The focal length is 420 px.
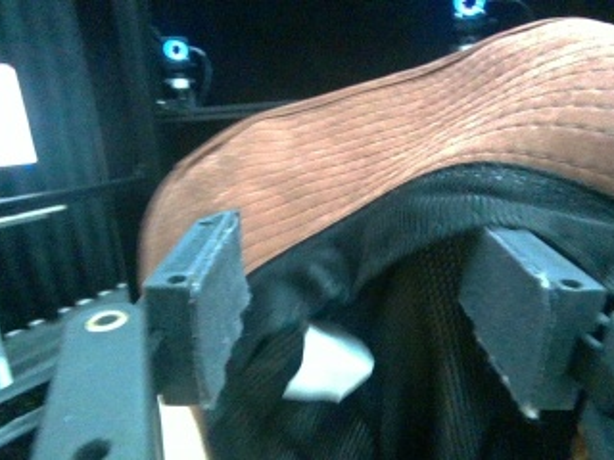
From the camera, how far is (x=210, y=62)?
1.280 meters

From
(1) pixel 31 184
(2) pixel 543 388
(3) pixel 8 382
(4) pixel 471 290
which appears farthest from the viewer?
(1) pixel 31 184

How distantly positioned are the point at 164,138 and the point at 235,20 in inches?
16.31

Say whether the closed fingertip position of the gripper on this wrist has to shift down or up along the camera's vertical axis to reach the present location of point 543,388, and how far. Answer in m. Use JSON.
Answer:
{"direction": "down", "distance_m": 0.023}

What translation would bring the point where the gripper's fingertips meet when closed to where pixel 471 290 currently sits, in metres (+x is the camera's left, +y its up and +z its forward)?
(-0.026, -0.008, -0.015)

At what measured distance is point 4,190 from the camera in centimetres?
185.8

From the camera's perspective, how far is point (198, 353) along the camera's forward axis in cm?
7.7

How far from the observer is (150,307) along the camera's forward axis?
74 mm

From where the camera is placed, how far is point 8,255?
6.412ft

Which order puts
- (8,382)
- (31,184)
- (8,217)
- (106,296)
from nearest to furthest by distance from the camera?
1. (8,217)
2. (8,382)
3. (31,184)
4. (106,296)

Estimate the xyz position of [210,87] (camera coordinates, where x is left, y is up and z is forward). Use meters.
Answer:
(0.302, 0.447, 1.299)

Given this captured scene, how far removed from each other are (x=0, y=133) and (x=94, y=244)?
0.959 meters

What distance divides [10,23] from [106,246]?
1168 mm

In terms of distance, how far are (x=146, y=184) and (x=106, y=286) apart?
141.0 centimetres

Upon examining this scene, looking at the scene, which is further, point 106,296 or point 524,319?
point 106,296

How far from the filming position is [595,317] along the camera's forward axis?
0.233 feet

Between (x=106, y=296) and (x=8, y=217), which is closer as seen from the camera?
(x=8, y=217)

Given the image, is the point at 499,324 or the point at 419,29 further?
the point at 419,29

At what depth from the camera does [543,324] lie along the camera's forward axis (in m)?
0.073

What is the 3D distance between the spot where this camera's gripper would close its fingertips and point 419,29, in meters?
1.184

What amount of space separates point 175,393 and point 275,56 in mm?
1296

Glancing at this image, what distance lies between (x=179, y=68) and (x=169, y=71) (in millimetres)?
30

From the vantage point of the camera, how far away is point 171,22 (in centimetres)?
125.9

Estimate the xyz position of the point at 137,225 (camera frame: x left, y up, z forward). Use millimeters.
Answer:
(549, 15, 1352)

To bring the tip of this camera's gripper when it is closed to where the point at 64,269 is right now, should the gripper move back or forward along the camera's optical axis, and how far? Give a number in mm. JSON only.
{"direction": "forward", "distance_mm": 2086}

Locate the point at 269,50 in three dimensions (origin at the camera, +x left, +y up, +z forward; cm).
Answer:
(11.1, 54.0, 124.7)

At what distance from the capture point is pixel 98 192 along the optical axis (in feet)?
4.239
